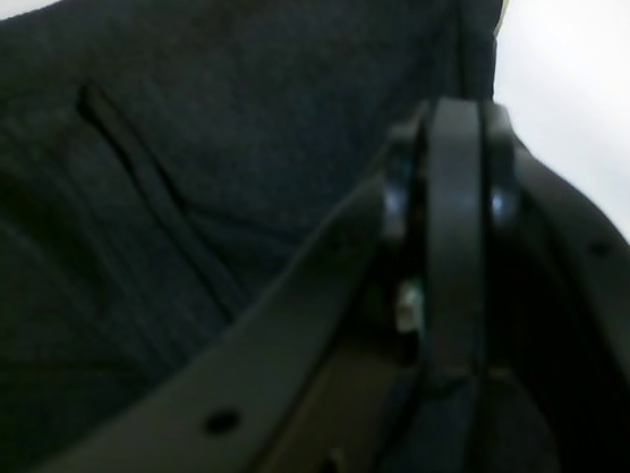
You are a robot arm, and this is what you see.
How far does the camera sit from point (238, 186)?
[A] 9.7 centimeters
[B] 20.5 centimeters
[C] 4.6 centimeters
B
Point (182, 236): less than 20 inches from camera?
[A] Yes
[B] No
A
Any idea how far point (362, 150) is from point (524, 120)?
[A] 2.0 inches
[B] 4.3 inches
A
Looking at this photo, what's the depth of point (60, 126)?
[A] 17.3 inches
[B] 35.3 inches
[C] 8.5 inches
C
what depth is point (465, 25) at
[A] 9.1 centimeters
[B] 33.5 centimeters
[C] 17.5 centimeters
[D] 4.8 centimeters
C
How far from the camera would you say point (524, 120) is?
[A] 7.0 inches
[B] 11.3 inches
A
